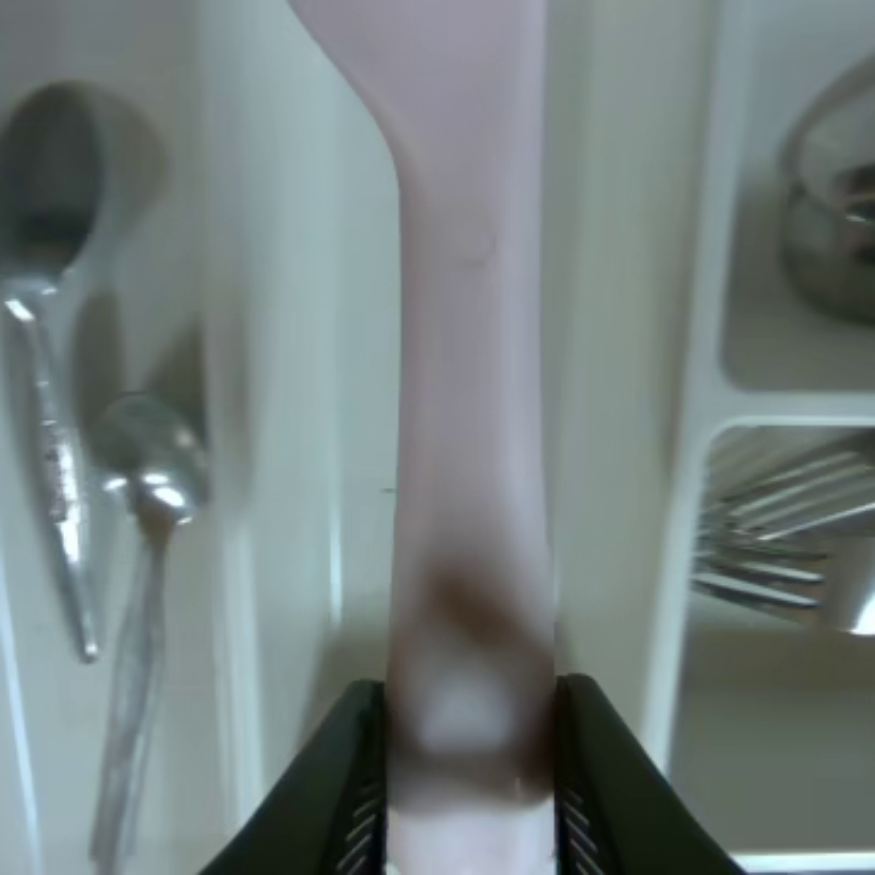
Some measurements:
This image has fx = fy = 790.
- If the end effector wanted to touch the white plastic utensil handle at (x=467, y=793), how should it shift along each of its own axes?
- left by 0 millimetres / down by 5 millimetres / back by 6 millimetres
